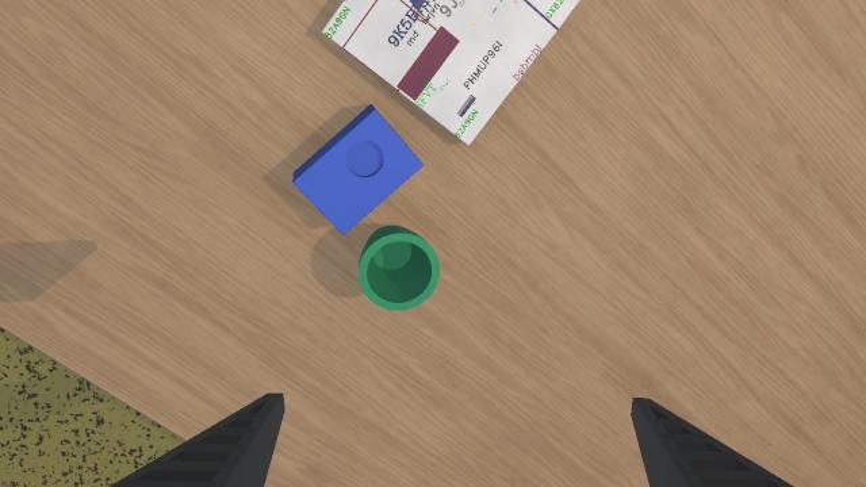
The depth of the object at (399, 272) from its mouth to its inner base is 4 centimetres.
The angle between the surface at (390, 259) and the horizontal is 0 deg.
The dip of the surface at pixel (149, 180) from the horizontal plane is 0 deg.
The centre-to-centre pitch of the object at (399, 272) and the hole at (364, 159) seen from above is 6 centimetres.
